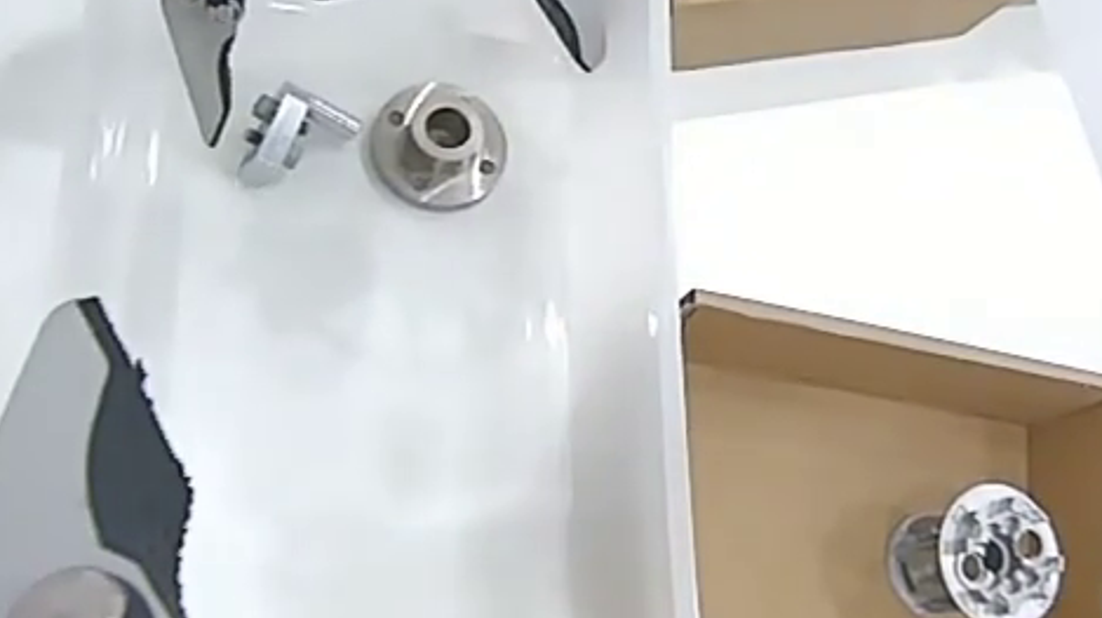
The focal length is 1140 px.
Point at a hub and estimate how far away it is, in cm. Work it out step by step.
Pixel: (990, 567)
Opposite edges: (961, 617), (996, 483)
Size in the image = sqrt((996 - 961)^2 + (617 - 483)^2) = 138 px
Physical size ≈ 5.3 cm
Depth = focal length * physical size / size in the image = 1140 * 5.3 / 138 = 43.8 cm
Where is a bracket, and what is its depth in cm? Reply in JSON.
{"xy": [280, 130], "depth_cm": 44.0}
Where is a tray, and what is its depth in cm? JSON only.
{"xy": [475, 546], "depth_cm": 43.2}
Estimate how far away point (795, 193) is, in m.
0.54
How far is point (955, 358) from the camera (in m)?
0.47
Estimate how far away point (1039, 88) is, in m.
0.63
